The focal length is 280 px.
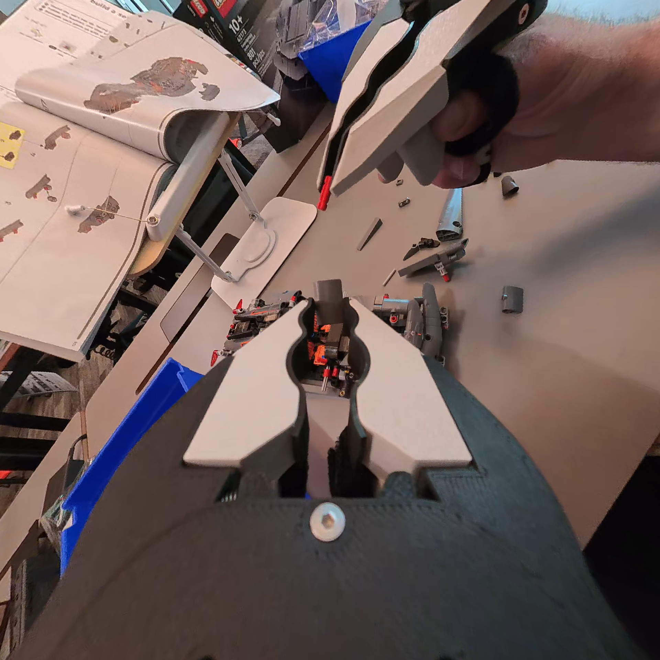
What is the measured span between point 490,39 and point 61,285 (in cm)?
40.2

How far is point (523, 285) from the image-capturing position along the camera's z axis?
24.9 centimetres

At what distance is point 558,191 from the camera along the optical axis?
0.873 feet

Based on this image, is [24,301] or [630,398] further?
[24,301]

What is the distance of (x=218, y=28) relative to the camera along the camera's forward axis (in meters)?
0.455

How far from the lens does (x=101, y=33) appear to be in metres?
0.384

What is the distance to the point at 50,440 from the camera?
193.6 centimetres

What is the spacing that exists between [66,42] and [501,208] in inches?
23.45

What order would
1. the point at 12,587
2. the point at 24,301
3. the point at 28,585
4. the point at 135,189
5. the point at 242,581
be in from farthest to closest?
the point at 12,587 > the point at 28,585 > the point at 135,189 > the point at 24,301 > the point at 242,581

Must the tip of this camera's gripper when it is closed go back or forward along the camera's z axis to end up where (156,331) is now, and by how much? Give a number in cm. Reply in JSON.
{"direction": "forward", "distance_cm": 46.0}

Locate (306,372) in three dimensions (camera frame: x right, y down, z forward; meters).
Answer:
(-0.028, 0.051, 0.330)

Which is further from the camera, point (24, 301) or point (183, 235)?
point (183, 235)

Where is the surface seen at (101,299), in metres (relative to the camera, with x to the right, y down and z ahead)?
(-0.248, -0.033, 0.301)

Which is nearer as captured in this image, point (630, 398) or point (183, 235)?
point (630, 398)

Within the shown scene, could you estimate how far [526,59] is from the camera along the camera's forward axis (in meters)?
0.136

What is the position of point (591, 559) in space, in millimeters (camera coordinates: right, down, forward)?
(164, 144, 173)

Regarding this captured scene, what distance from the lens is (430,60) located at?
117 millimetres

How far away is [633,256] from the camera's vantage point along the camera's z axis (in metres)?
0.215

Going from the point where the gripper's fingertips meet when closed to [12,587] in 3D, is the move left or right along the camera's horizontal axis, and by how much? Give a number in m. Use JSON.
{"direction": "left", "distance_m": 0.512}

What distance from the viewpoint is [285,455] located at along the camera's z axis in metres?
0.070

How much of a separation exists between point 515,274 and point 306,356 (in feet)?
0.795

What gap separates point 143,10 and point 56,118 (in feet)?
3.718

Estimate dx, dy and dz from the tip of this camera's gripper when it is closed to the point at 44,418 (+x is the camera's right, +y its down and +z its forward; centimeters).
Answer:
(-186.7, 59.2, 166.0)

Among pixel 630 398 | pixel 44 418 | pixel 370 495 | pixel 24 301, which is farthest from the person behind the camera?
pixel 44 418

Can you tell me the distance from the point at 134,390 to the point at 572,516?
0.664 m

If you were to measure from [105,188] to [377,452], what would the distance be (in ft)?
1.379

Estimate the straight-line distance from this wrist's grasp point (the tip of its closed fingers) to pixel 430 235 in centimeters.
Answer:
23.0
